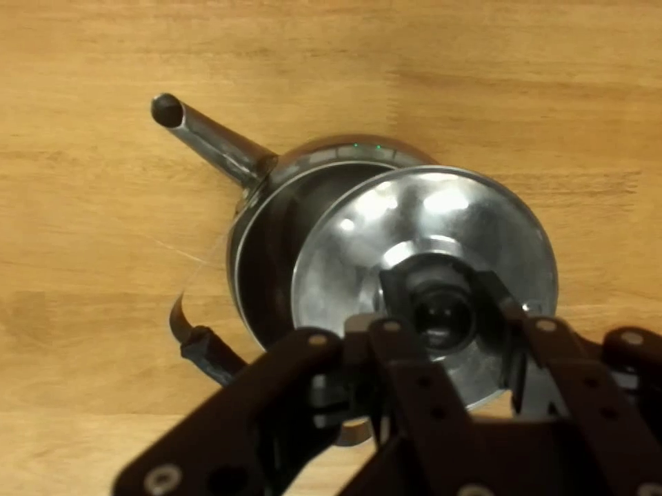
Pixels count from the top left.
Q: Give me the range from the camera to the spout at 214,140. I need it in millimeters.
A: I'd say 196 millimeters.
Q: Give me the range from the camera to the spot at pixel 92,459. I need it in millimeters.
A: I'd say 310 millimeters.
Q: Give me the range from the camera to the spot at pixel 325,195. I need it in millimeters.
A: I'd say 186 millimeters.
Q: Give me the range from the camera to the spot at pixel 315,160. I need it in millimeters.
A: I'd say 187 millimeters.
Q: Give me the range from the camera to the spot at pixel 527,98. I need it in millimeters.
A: I'd say 246 millimeters.
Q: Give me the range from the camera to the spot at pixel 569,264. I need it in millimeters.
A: I'd say 267 millimeters.
